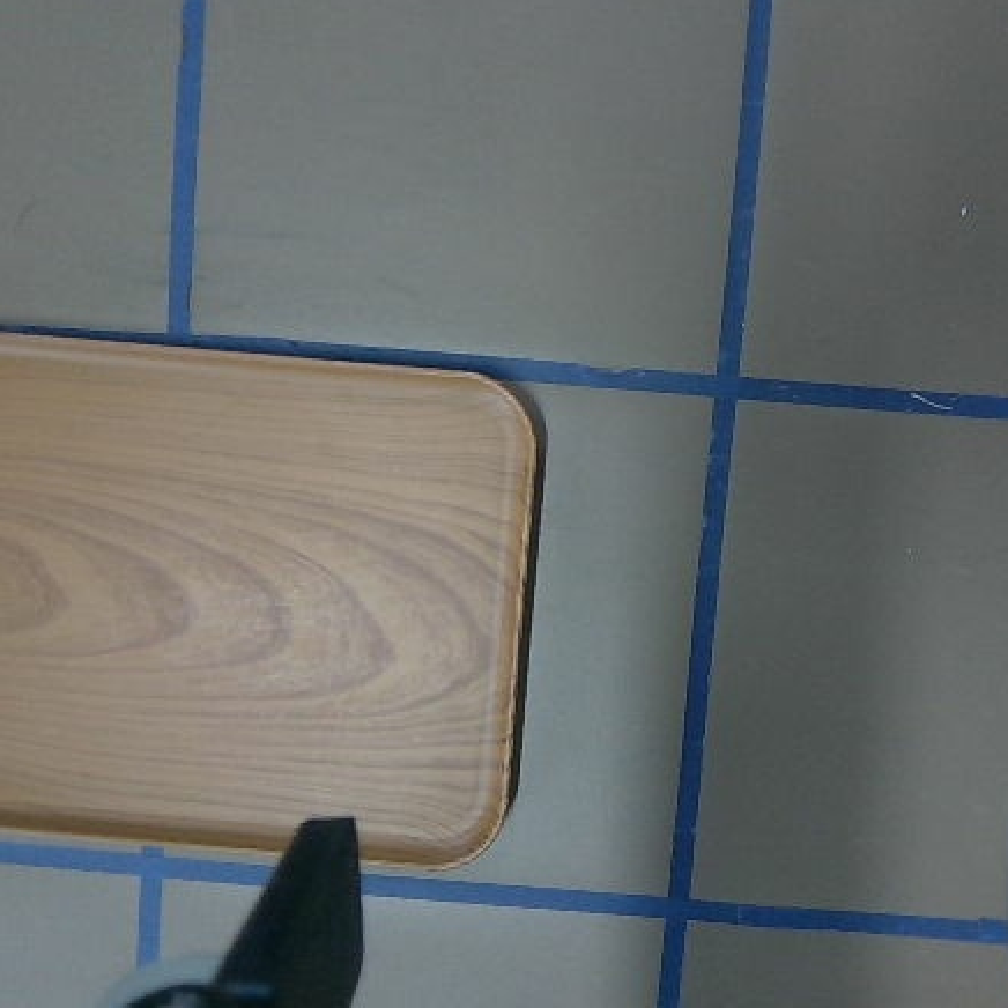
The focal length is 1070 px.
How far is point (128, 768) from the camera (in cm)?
49.1
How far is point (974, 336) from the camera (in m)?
0.474
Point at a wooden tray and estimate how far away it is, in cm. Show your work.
Pixel: (181, 593)
Endpoints: (156, 841), (199, 353)
Size in pixels = sqrt((199 - 156)**2 + (841 - 353)**2) = 490 px
Real size ~ 22.5 cm
Distance = focal length * real size / size in pixels = 1070 * 22.5 / 490 = 49.1 cm
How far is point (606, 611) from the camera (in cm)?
48.5
